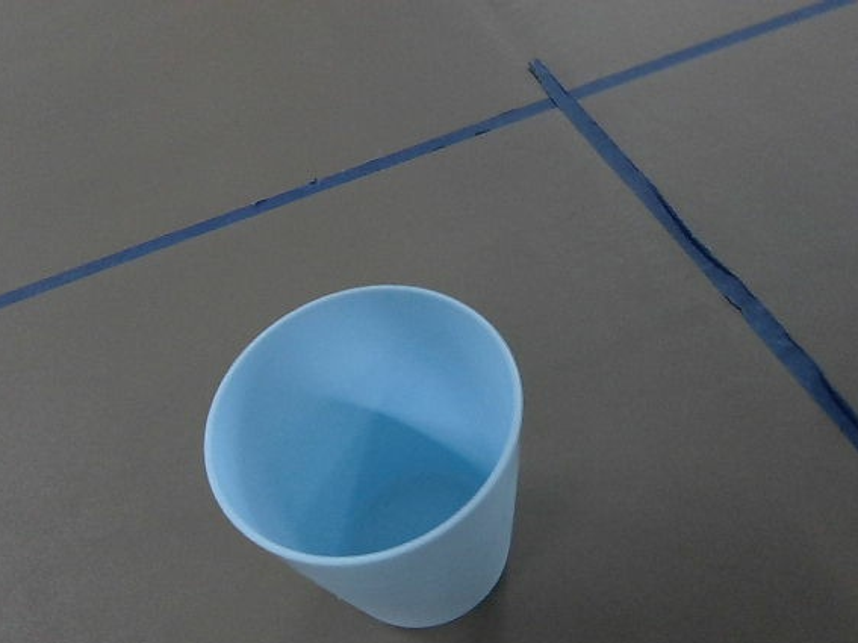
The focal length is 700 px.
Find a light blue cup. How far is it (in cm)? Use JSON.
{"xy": [363, 427], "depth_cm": 21.5}
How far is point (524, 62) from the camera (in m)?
0.389
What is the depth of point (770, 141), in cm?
31.7
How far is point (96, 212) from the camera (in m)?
0.376
